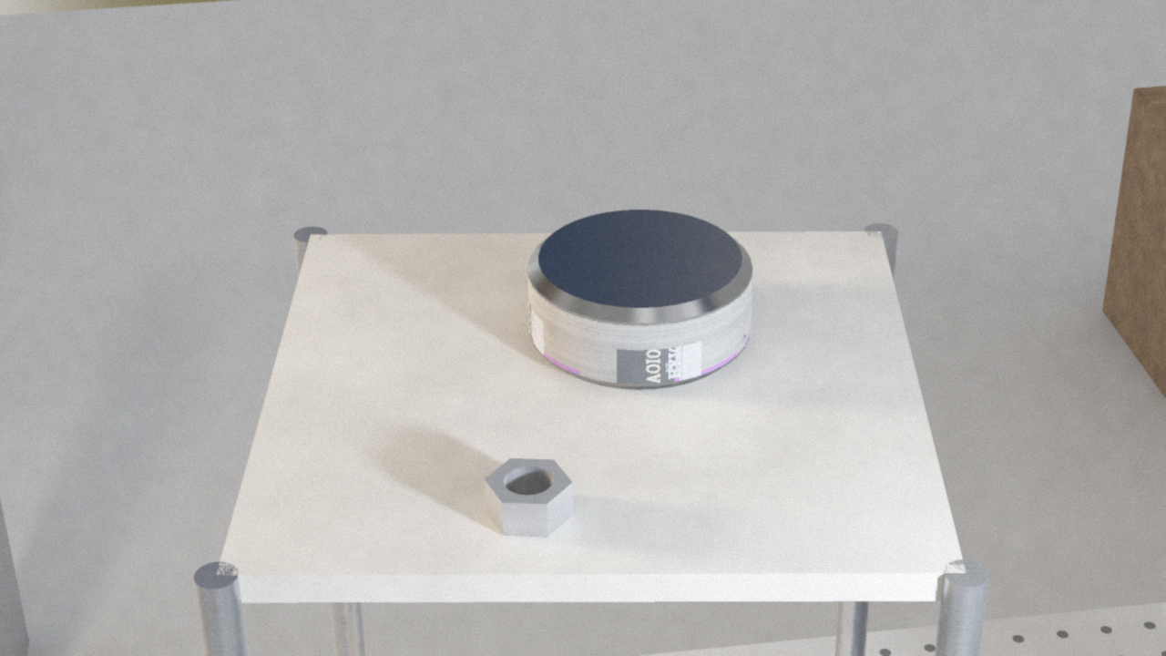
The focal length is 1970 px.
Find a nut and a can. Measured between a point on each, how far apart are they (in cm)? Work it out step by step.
Nut: at (528, 497), depth ≈ 64.8 cm
Can: at (639, 299), depth ≈ 71.5 cm
Gap across the image ≈ 7.6 cm
Depth gap = 71.5 − 64.8 = 6.7 cm
Total distance = √(gap across the image² + depth gap²) = √(7.6² + 6.7²) = 10.1 cm
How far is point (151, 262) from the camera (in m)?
3.997
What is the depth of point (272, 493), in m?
0.675
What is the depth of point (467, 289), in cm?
79.4
